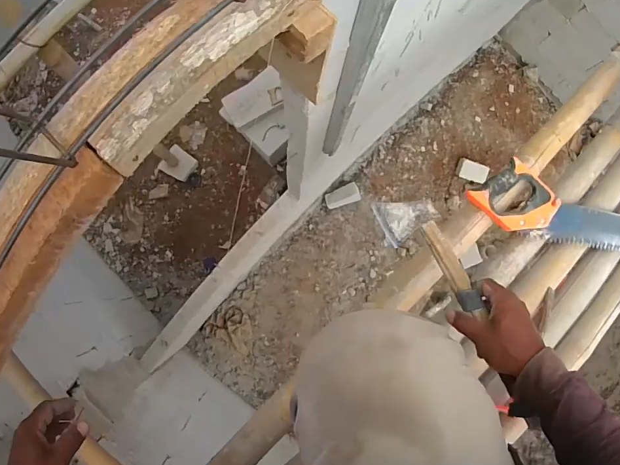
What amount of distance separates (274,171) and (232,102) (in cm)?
57.5

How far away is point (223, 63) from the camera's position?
0.325 metres

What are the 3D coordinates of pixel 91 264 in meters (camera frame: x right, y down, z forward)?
(-1.370, 0.165, 2.237)

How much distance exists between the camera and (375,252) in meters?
2.650

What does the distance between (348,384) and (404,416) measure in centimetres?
4.1

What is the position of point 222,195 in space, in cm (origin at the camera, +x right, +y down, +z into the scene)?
(-55.0, -23.1, 248.0)

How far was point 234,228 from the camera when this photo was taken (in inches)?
100.36

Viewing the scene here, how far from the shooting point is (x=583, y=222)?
602mm

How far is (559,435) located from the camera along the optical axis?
31.3cm

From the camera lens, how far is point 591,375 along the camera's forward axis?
257.1 cm

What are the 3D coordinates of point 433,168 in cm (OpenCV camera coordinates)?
(82.2, -43.9, 260.9)

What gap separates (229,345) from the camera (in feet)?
7.922

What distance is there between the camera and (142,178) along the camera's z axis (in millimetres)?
2407

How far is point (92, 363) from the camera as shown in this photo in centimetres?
144.3

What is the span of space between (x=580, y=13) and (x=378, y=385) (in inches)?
106.89
